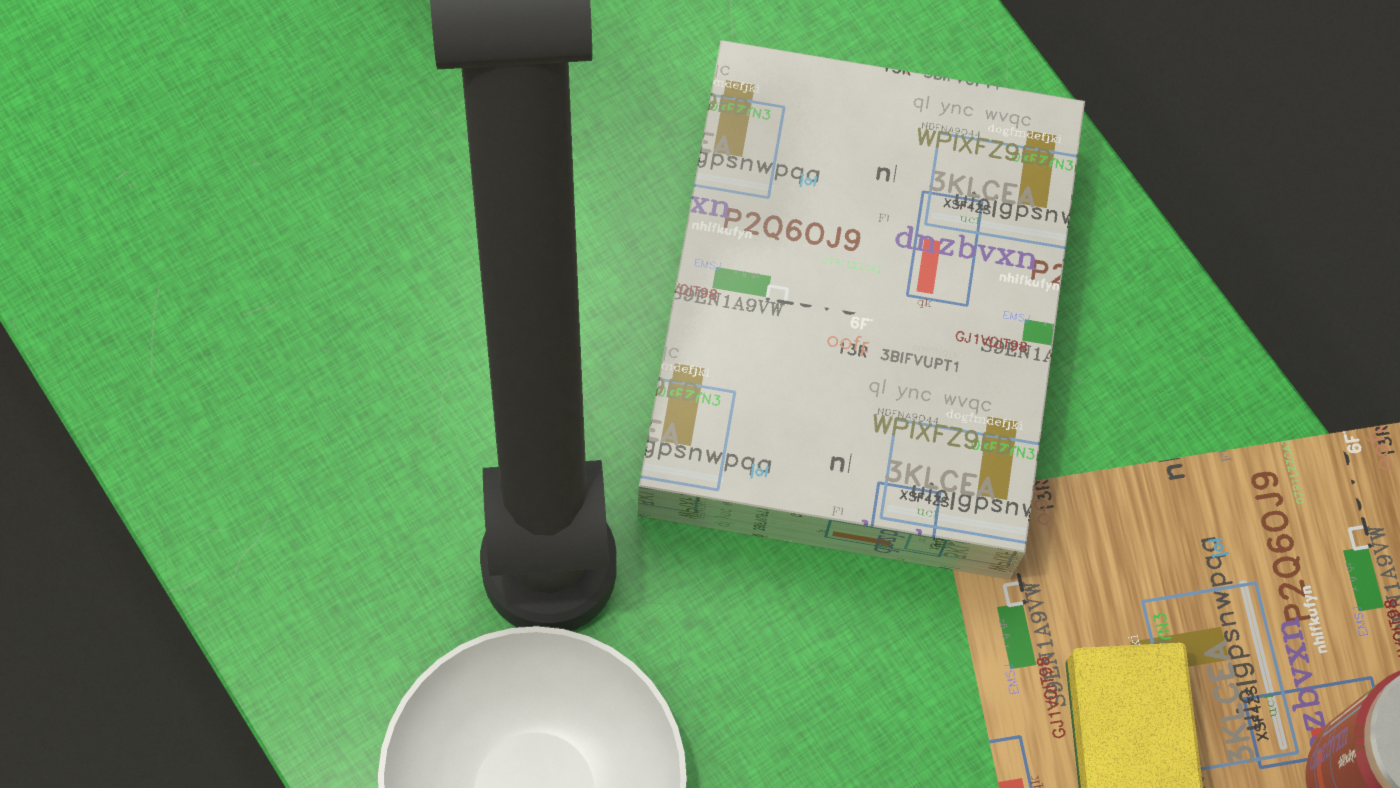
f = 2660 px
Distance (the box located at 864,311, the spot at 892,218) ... 6 cm.
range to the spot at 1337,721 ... 138 cm.
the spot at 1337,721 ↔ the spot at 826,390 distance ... 32 cm.
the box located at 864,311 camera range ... 143 cm.
